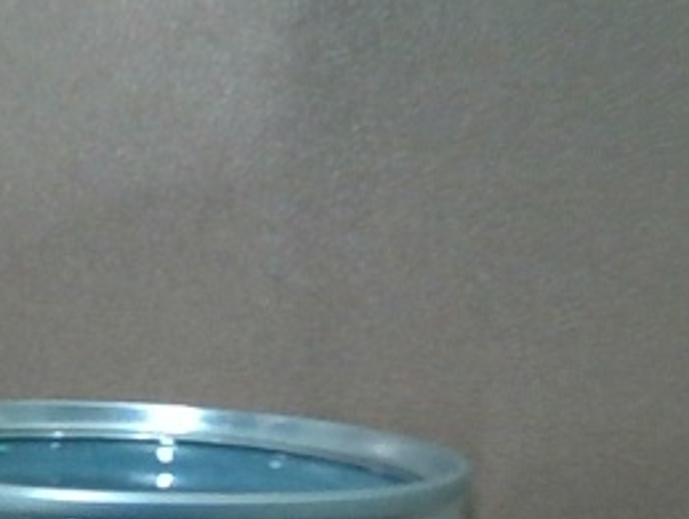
- Guess how far point (408, 169) is from the lens.
- 15.8 cm.
- Depth of point (78, 35) from the viewer?
- 15.9 cm.
- Along the viewing direction, how far away is point (456, 214)?
- 15.7 cm.
